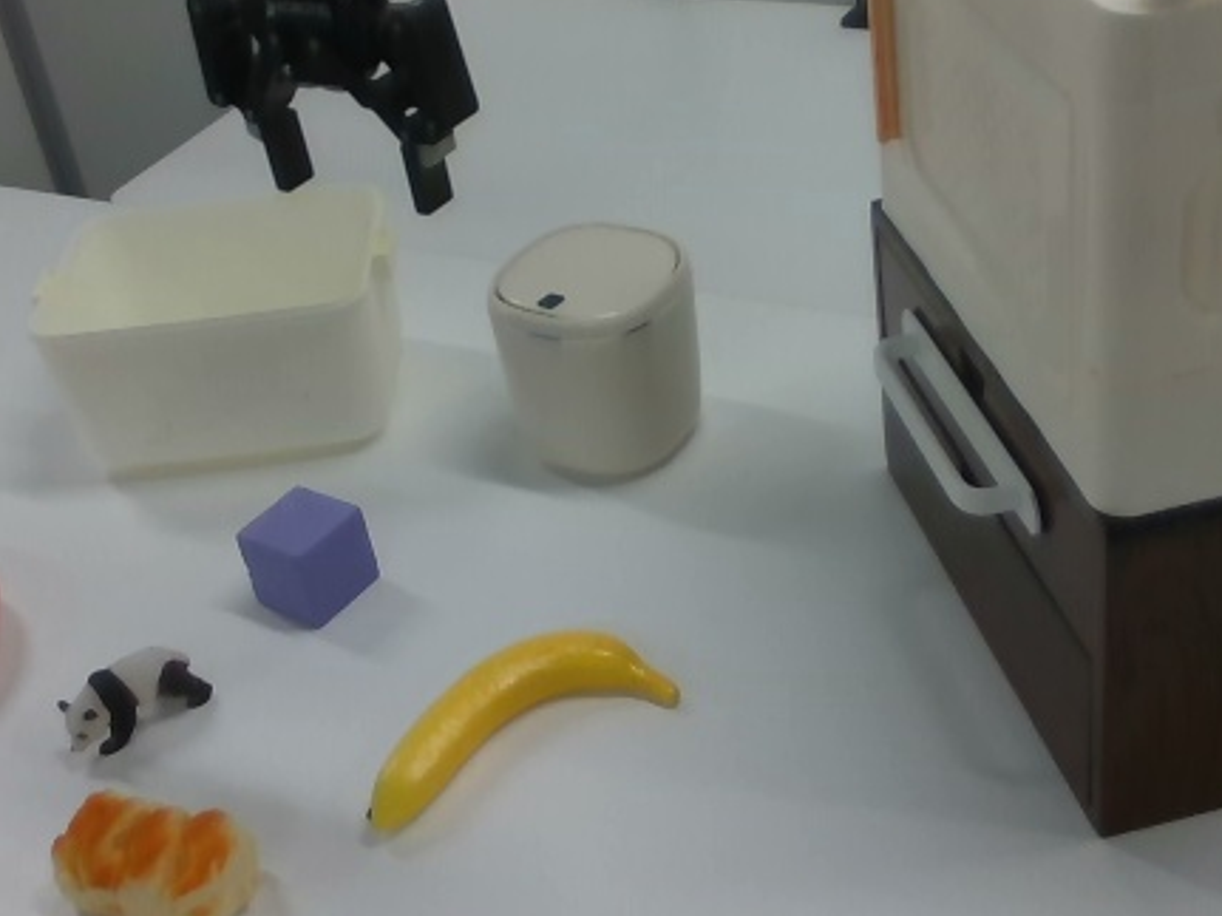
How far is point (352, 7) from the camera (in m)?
0.763
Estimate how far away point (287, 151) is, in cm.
85.4
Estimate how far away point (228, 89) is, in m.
0.838
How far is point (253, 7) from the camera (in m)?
0.798
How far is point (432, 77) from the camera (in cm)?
76.1
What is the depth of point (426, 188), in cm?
80.5
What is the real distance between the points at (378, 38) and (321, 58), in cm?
2.8
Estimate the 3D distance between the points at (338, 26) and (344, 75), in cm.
2.2
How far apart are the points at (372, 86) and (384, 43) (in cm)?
2.3
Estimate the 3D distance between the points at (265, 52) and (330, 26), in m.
0.041
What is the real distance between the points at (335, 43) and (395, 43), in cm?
3.5
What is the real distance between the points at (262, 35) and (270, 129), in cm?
6.2
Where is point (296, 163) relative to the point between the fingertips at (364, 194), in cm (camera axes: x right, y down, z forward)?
-3.7, -1.7, 1.8
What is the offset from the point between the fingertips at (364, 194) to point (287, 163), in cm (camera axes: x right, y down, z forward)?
-4.0, -1.7, 1.3
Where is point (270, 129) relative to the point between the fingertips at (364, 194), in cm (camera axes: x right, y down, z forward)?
-4.6, -3.2, -0.1
